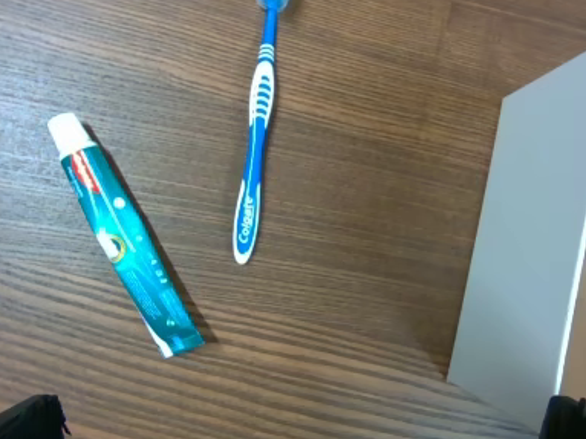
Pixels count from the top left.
Input: If I flick the teal toothpaste tube sideways toward whichever left-or-right border of the image is closest, does it go right or left?
1: right
2: left
Output: 2: left
Input: Turning the camera which way, left or right, would succeed in moving the teal toothpaste tube toward the centre of the frame?
1: left
2: right
Output: 1: left
